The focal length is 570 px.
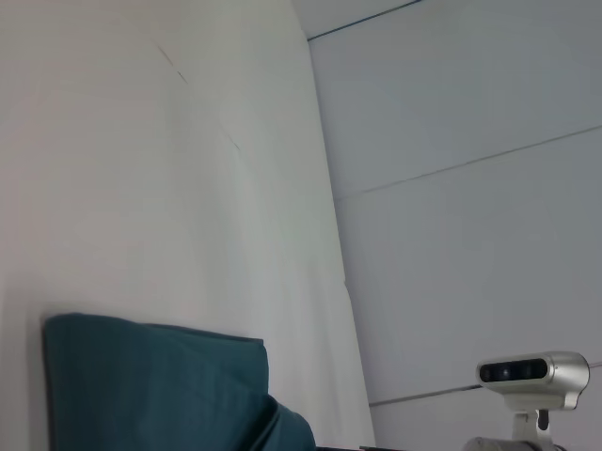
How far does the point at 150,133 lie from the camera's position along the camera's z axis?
409mm

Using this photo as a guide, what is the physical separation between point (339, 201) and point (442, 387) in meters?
0.38

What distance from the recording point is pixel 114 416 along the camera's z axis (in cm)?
26.8

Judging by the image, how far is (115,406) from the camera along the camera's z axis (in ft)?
0.88

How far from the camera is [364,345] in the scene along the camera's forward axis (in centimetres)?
97.2

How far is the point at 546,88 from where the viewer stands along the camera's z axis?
100.8 centimetres

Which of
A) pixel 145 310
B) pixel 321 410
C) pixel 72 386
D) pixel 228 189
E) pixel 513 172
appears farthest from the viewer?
pixel 513 172

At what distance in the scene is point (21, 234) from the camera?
0.26 meters

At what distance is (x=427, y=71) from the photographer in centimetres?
110.0

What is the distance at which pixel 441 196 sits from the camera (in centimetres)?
101.0

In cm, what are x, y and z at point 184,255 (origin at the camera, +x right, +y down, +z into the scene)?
(-7.9, 1.9, 41.0)

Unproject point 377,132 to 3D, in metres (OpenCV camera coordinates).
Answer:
(0.158, -0.186, 1.095)

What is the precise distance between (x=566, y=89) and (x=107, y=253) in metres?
0.92

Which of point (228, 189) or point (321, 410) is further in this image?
point (321, 410)

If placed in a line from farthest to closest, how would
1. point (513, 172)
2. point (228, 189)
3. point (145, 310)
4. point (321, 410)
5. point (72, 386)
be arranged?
point (513, 172) → point (321, 410) → point (228, 189) → point (145, 310) → point (72, 386)

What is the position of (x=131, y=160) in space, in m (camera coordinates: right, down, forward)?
(-0.105, -0.045, 0.371)

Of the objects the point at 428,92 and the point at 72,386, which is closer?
the point at 72,386

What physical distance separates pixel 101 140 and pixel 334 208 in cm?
74.7

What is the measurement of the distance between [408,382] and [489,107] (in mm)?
506

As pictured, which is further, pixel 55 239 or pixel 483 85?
pixel 483 85

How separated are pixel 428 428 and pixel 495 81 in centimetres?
61.8

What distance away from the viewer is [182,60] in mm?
506

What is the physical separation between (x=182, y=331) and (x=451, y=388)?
2.124ft
